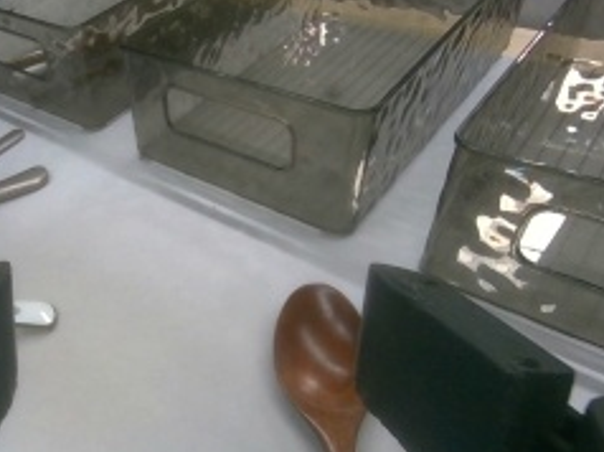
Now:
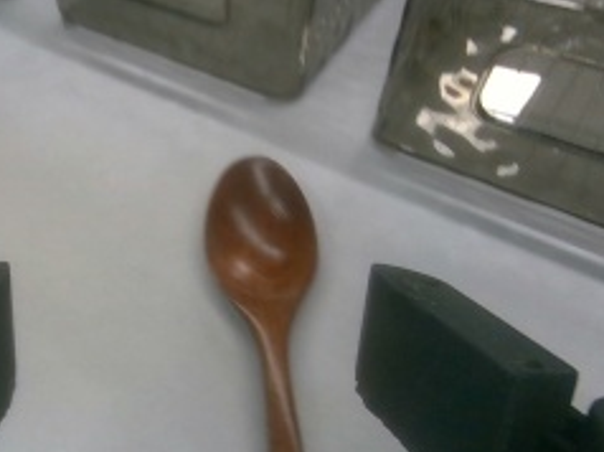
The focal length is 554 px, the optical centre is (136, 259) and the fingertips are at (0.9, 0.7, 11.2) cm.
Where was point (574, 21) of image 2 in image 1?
[595, 190]
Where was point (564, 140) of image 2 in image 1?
[597, 285]
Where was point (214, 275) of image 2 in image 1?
[283, 389]
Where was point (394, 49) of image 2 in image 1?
[439, 201]
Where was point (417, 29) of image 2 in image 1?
[459, 185]
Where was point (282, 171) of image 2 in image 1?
[344, 298]
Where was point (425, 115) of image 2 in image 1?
[468, 256]
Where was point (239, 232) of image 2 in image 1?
[305, 349]
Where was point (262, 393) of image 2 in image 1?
out of view
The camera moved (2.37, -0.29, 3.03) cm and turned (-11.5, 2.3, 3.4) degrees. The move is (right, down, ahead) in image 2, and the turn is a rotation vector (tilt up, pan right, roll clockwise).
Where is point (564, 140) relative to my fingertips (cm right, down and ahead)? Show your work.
In image 1: (597, 285)
Lens distortion: small
With the camera's turn undone = (597, 285) rotated by (11.5, -2.3, -3.4) degrees = (565, 148)
Shift in y = 148 − 140 = 8 px, too small to triangulate
Depth by eye ≈ 18.7 cm
Right of the camera ≈ 14.6 cm
Down from the camera ≈ -4.1 cm
Offset = (right, down, depth) − fingertips = (14.6, -4.1, 18.7) − (0.9, 0.7, 11.2) = (13.7, -4.8, 7.5) cm
Between the fingers? no
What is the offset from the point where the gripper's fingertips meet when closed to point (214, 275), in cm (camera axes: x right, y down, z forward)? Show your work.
In image 1: (283, 389)
Lens distortion: small
With the camera's turn undone = (283, 389) rotated by (11.5, -2.3, -3.4) degrees = (260, 267)
Shift in x = 260 − 214 = 46 px
Pixels from centre = 260 − 136 = 124 px
Depth = (focal length × move right − pixels from centre × move ahead) / shift = (554 × 2.37 − 124 × 3.03) / 46 = (1312.98 − 375.72) / 46 = 937.26 / 46 = 20.4 cm
Right of the camera = (x − centre x) × depth / focal length = (214 − 136) × 20.4 / 554 = 2.9 cm
Down from the camera = (y − centre y) × depth / focal length = (275 − 259) × 20.4 / 554 = 0.6 cm
Offset = (right, down, depth) − fingertips = (2.9, 0.6, 20.4) − (0.9, 0.7, 11.2) = (2.0, -0.1, 9.2) cm
Between the fingers? no
